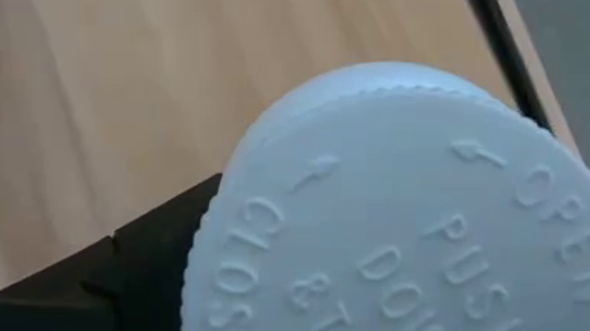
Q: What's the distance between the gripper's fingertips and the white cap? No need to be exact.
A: Approximately 0.05 metres.
